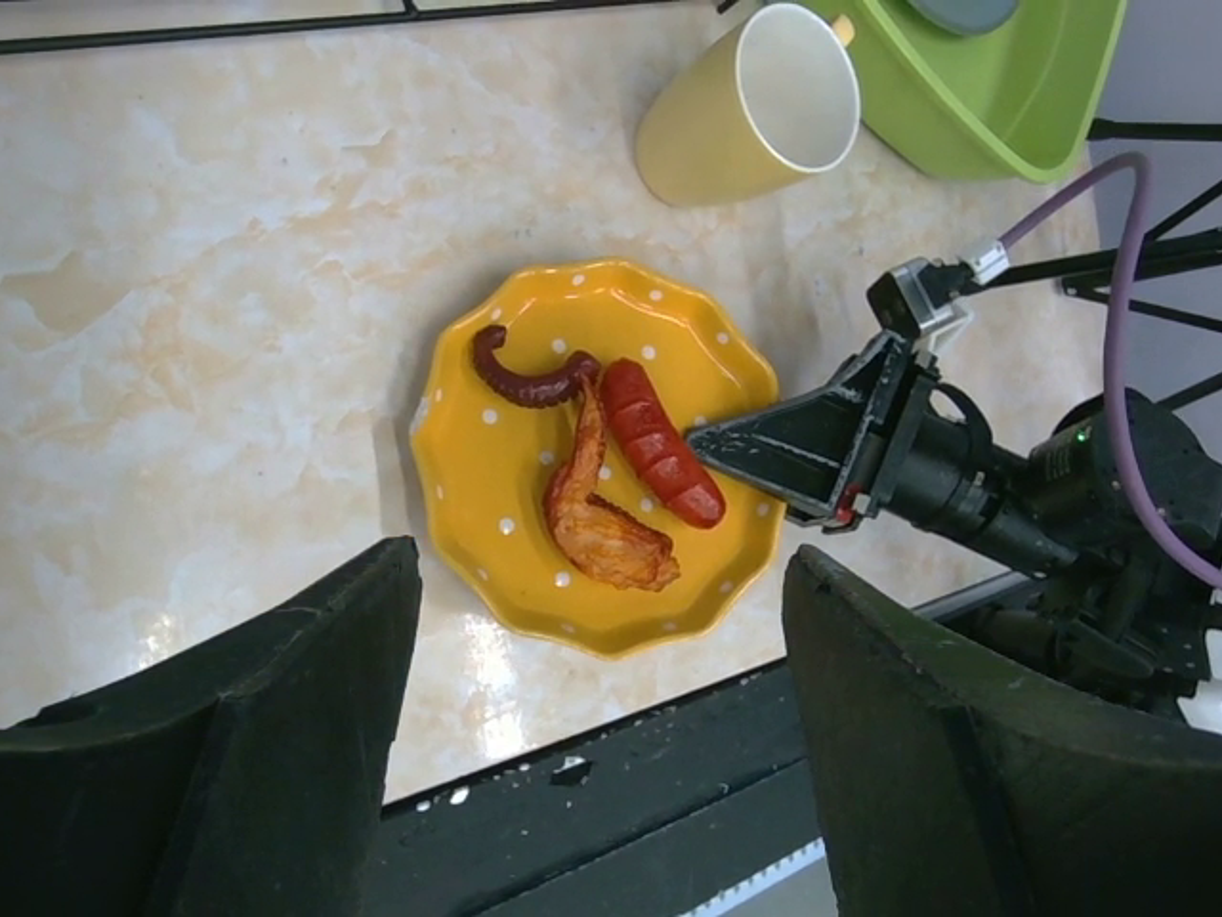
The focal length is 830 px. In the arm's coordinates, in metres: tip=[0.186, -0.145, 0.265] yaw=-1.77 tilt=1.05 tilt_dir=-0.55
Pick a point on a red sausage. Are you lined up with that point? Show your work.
Red sausage: at (659, 444)
Spot straight below the gripper: (301, 540)
Gap right in the picture: about 0.152 m
Gap up in the picture: about 0.047 m
Picture right, in the arm's axes = (cos(yaw), sin(yaw)) = (cos(-1.77), sin(-1.77)) = (-0.198, -0.980)
Picture up, in the arm's axes = (-sin(yaw), cos(yaw)) = (0.980, -0.198)
Move = gap right * picture right + gap up * picture up = 0.152 * (-0.198, -0.980) + 0.047 * (0.980, -0.198) = (0.016, -0.158) m
Goal = tip + move = (0.186, -0.145) + (0.016, -0.158) = (0.202, -0.303) m
Distance to move = sqrt(0.016^2 + (-0.158)^2) = 0.159 m
Lined up (within 0.02 m)? 0.159 >= 0.02, so no
